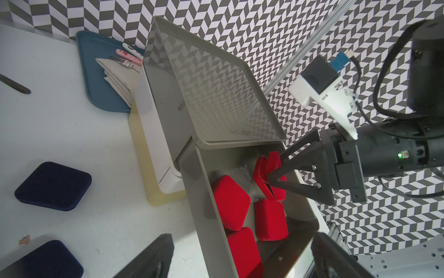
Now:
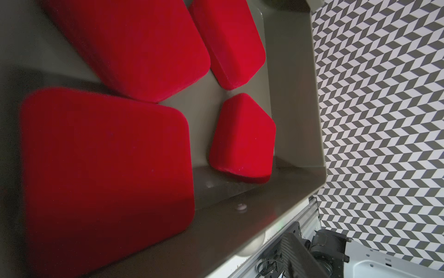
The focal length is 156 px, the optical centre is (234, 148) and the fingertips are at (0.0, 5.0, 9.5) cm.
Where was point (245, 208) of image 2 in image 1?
[281, 258]
